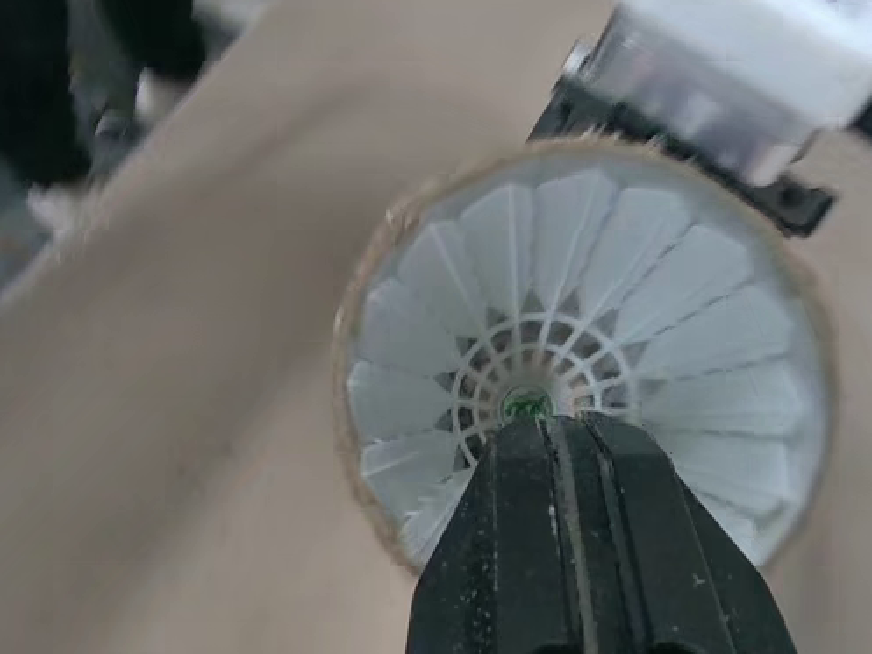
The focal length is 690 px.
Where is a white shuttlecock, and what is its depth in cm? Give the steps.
Location: (678, 316)
Edge pixels: (332, 358), (830, 348)
Size in the image = √((830 − 332)² + (358 − 348)²) = 498 px
True size ≈ 7.6 cm
Depth = focal length × true size ÷ size in the image = 690 × 7.6 ÷ 498 = 10.5 cm
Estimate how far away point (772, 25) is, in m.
0.100
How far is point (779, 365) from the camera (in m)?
0.106
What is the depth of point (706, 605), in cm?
5.9
